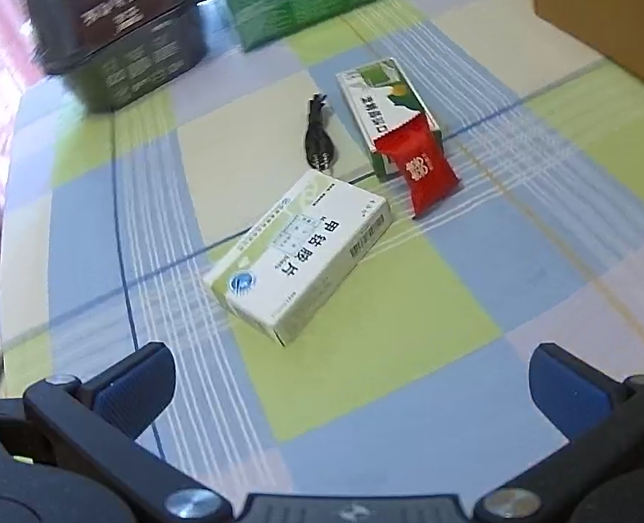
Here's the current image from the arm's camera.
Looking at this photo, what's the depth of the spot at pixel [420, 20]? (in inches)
21.1 in

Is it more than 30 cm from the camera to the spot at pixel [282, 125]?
Yes

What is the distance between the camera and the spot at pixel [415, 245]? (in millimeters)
366 mm

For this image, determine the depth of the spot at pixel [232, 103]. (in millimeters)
517 mm

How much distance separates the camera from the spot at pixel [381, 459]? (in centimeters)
28.0 cm

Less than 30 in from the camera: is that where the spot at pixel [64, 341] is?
Yes

